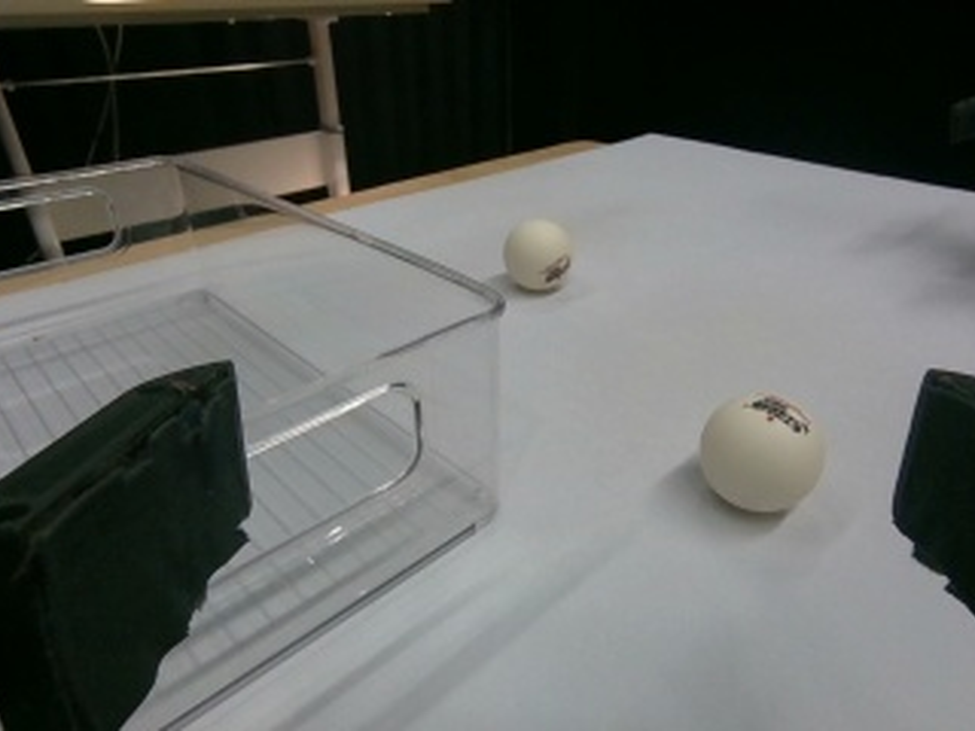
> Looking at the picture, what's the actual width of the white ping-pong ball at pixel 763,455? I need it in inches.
That'd be about 1.5in.
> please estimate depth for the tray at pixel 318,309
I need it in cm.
Its depth is about 28.6cm.
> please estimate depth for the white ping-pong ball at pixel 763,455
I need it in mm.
Approximately 208mm.
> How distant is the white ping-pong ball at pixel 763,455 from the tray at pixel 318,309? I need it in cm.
It's about 18.8cm.
